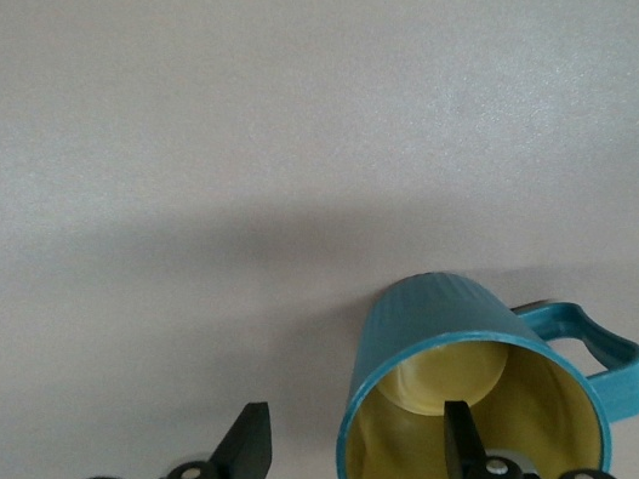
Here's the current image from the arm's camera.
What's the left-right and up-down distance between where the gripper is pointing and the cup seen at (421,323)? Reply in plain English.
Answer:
The horizontal and vertical correction to target the cup seen at (421,323) is 0.021 m to the right and 0.039 m up.
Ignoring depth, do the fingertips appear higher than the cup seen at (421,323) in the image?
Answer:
No.
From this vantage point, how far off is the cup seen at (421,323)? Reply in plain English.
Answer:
Relative to the camera, the cup seen at (421,323) sits at a depth of 0.147 m.
